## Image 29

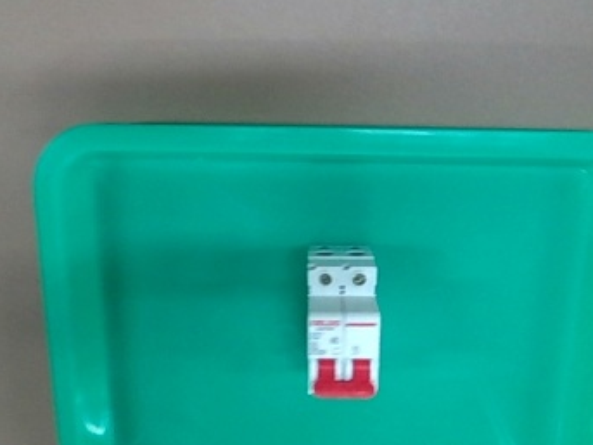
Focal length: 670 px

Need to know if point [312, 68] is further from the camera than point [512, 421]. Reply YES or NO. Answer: NO
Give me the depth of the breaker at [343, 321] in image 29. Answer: The breaker at [343, 321] in image 29 sits about 13.1 in away.
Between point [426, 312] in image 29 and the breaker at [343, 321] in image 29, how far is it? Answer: About 3.4 in.
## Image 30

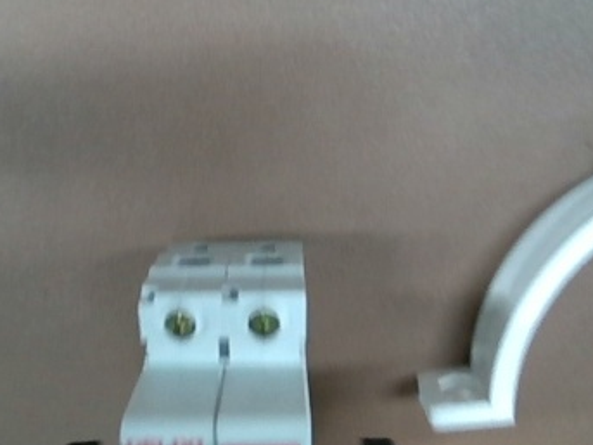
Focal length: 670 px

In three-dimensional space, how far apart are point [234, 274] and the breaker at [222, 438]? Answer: About 1.6 in, straight-line.
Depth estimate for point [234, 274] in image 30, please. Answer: Depth: 6.1 in.
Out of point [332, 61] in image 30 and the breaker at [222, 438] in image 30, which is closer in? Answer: The breaker at [222, 438] in image 30 is nearer.
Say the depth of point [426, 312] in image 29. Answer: Maybe 15.8 in.
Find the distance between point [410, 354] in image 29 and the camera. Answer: 16.1 in.
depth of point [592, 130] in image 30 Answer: Maybe 6.8 in.
